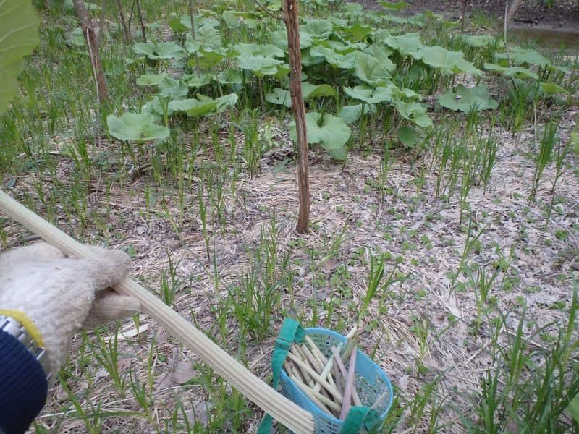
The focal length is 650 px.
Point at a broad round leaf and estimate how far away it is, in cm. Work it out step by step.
Position in the image: (446, 61)
Endpoints: (417, 51), (482, 71)
Size in the image = sqrt((482 - 417)^2 + (71 - 51)^2) = 68 px
Actual size: about 46.0 cm
Depth = focal length * actual size / size in the image = 650 * 46.0 / 68 = 439.7 cm
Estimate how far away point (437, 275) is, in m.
3.201
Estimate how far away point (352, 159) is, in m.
3.990
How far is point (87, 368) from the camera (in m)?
2.765
